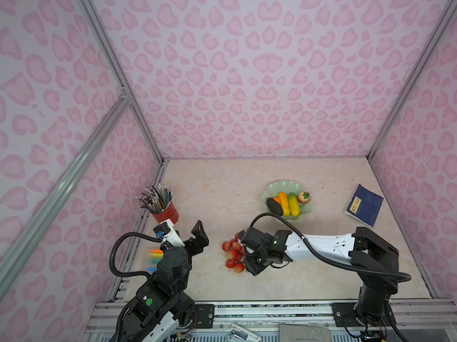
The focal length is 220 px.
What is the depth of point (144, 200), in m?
0.834
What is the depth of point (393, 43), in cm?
83.5
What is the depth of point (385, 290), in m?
0.471
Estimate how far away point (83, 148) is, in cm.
72.1
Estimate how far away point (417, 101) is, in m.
0.921
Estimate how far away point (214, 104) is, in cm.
102.0
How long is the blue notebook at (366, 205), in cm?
19.7
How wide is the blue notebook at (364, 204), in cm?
13.0
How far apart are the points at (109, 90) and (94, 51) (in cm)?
13.3
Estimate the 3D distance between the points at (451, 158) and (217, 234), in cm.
92.8
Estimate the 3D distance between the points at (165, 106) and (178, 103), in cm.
6.7
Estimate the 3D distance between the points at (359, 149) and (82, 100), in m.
1.269
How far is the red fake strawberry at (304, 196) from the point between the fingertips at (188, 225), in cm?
49.9
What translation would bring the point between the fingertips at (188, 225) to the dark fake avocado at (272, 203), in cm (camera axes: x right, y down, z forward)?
29.9, -4.3, 25.4
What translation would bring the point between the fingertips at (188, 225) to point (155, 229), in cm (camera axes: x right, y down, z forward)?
-5.1, -2.1, -13.6
